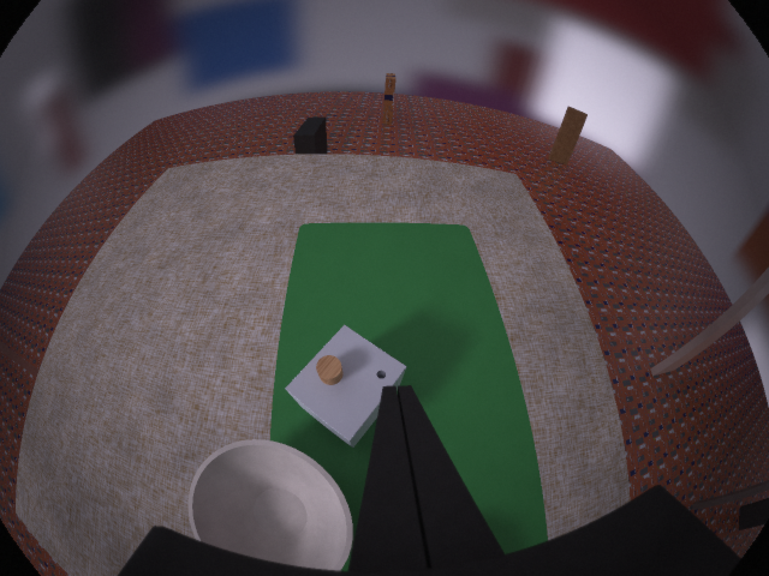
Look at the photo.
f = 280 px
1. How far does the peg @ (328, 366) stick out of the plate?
1.7 cm
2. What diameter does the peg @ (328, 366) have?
2.1 cm
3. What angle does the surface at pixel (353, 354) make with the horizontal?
0°
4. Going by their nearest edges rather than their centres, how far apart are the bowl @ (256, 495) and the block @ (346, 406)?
3.1 cm
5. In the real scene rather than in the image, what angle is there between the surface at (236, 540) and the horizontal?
47°
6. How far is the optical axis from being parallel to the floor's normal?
37°
